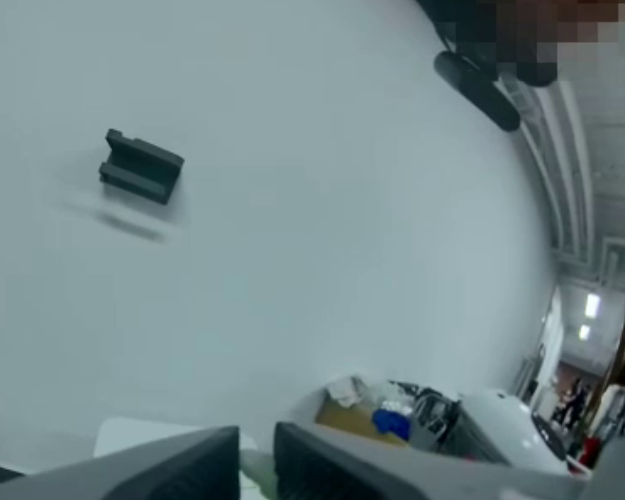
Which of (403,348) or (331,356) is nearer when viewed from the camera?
(331,356)

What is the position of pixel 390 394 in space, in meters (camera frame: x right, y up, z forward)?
(0.310, -0.516, 0.858)

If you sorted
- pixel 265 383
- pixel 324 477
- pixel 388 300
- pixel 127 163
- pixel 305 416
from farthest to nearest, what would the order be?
pixel 388 300 > pixel 305 416 > pixel 265 383 > pixel 127 163 > pixel 324 477

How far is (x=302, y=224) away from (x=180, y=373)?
547 millimetres

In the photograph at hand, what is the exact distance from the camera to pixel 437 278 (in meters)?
1.11

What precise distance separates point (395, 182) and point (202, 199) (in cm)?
66.1

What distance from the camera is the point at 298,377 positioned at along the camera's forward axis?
2.551ft

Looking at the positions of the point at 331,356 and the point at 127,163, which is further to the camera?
the point at 331,356

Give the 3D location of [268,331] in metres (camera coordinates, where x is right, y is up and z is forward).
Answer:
(-0.124, -0.236, 0.708)

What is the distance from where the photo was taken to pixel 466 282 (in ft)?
4.12

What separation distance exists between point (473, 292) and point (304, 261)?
106.2cm

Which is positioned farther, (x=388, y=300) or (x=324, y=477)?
(x=388, y=300)

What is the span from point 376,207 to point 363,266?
0.670 ft

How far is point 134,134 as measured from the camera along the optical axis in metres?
0.50

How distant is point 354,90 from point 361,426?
107.4 centimetres

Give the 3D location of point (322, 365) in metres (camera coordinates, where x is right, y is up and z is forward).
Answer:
(0.046, -0.390, 0.823)

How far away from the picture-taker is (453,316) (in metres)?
1.22

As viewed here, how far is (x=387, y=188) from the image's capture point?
909 mm

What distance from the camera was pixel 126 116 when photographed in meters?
0.49

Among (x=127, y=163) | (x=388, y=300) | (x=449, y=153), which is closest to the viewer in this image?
(x=127, y=163)

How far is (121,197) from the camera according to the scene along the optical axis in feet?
1.62

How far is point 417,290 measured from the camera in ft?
3.41

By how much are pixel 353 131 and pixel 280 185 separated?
1.054ft
